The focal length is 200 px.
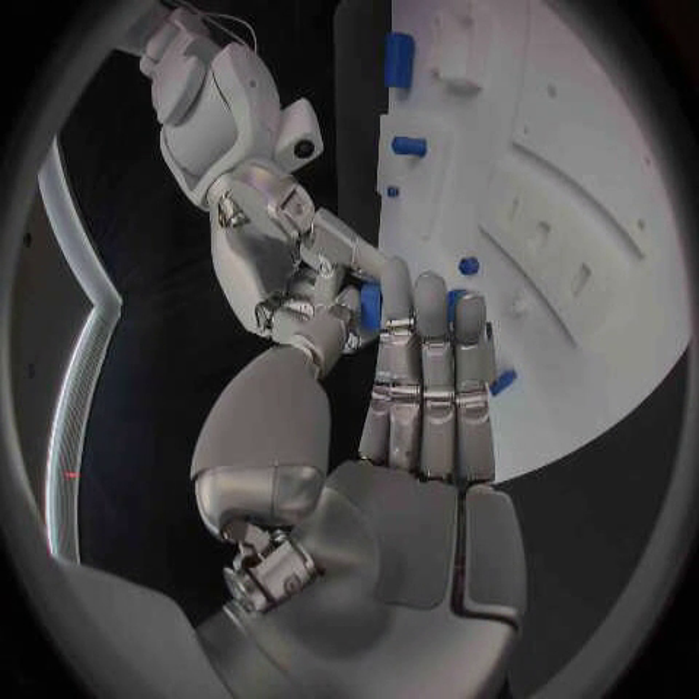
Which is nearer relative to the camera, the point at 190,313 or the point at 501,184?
the point at 501,184

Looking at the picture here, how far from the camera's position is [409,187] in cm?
21.3

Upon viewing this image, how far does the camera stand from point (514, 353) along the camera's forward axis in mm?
139

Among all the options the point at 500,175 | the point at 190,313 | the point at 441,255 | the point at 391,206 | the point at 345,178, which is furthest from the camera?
the point at 190,313

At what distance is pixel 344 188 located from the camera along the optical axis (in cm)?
51.7

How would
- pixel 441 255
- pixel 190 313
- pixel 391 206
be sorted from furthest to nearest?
pixel 190 313
pixel 391 206
pixel 441 255

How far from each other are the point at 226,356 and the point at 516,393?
2.940 feet

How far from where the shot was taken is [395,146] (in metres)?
0.16

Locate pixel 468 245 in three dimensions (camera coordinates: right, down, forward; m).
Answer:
(0.114, -0.083, 0.165)

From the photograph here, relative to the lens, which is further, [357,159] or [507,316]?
[357,159]

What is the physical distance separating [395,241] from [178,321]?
1.11 metres

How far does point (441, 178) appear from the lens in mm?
165

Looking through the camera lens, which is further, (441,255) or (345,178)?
(345,178)

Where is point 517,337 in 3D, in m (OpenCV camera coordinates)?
(0.140, -0.009, 0.133)

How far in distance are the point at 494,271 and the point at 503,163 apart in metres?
0.07

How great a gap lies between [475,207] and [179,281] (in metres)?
1.46

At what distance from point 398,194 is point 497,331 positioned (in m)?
0.19

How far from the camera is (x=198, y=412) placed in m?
0.59

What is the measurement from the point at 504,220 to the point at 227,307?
1.03m

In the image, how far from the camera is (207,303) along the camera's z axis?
2.806 feet

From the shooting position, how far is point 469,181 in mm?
138

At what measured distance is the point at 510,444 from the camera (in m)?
0.16

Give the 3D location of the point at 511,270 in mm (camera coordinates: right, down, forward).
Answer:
(130, -52, 125)
